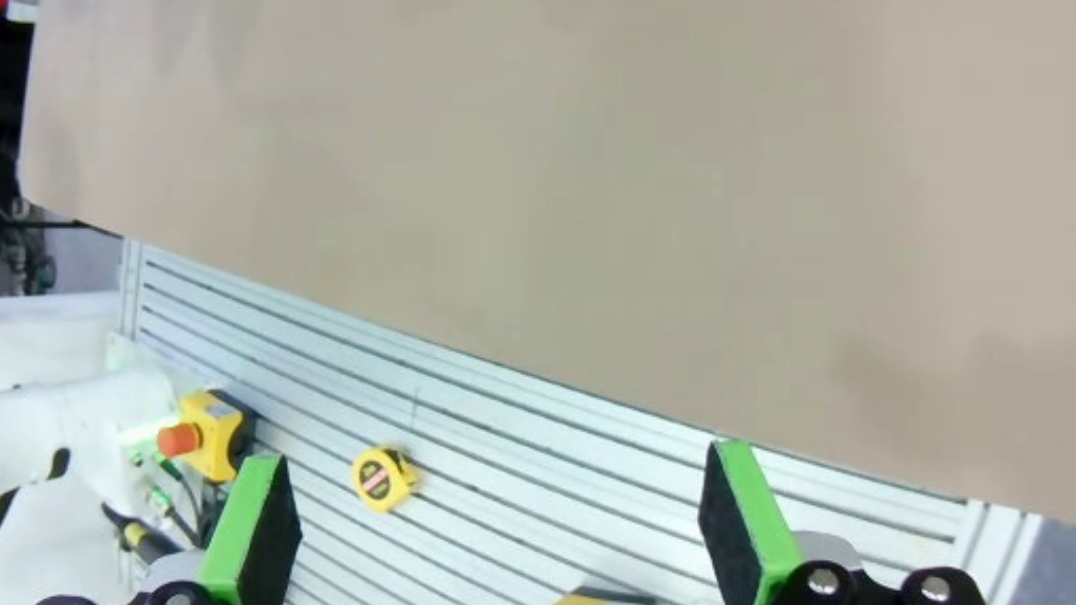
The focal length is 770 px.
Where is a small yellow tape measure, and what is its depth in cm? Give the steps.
Location: (385, 479)
Opposite edges: (370, 449), (397, 502)
Apparent size = √((397 − 370)² + (502 − 449)²) = 59 px
Physical size ≈ 5.6 cm
Distance from the camera = focal length × physical size ÷ apparent size = 770 × 5.6 ÷ 59 = 73.1 cm
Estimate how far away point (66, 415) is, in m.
0.772
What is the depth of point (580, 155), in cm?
45.0
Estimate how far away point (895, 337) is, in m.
0.353
